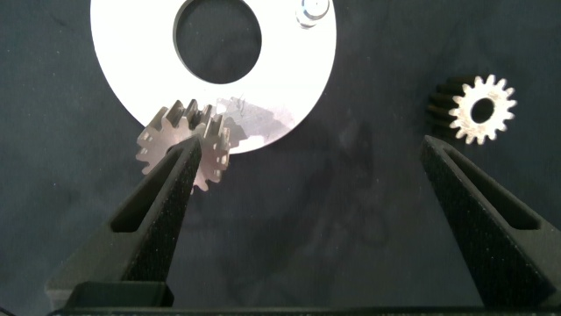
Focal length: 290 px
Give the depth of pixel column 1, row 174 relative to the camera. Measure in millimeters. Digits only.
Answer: 182
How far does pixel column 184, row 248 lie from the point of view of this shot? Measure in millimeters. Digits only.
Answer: 209
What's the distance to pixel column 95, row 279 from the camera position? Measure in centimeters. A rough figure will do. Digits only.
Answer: 6
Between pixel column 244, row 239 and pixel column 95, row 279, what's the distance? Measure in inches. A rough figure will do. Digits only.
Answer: 6
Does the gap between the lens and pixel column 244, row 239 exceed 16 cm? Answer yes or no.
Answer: Yes.
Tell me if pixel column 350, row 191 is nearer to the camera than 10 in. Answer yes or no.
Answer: Yes.
